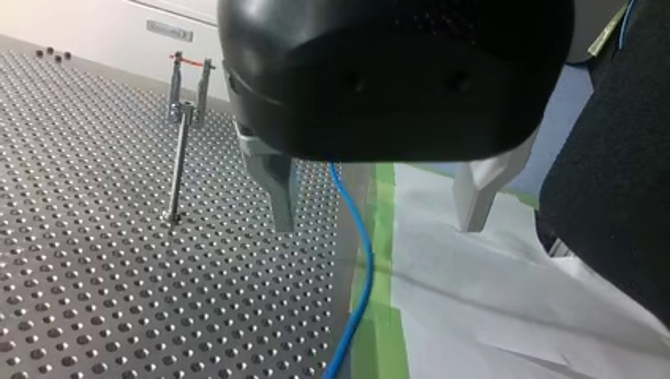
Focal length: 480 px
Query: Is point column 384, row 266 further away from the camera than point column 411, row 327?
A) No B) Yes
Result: B
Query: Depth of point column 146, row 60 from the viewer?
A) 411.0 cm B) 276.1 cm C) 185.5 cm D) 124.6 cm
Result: D
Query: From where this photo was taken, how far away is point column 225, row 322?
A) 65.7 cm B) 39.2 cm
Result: B
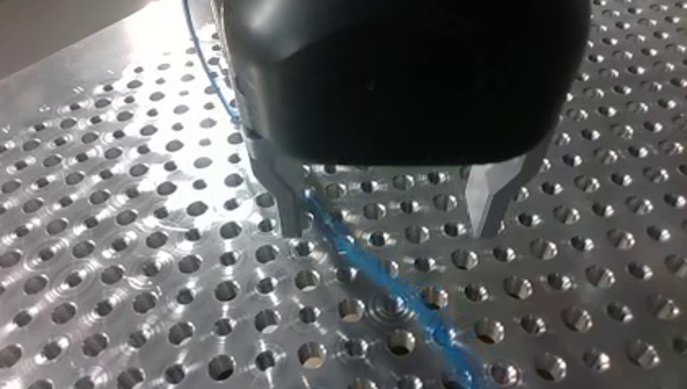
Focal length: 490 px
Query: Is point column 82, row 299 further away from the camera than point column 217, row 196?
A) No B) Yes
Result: A
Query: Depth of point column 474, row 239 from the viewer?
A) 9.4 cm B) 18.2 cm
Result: B
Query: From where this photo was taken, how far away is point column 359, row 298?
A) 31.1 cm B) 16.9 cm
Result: B
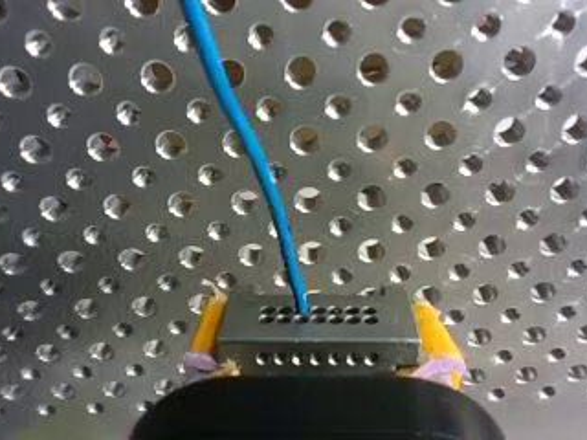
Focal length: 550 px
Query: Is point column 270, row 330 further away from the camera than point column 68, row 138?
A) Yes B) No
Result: B
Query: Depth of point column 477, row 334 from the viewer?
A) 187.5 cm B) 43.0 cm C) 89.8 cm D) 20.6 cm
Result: D
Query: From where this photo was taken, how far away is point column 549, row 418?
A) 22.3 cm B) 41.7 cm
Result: A
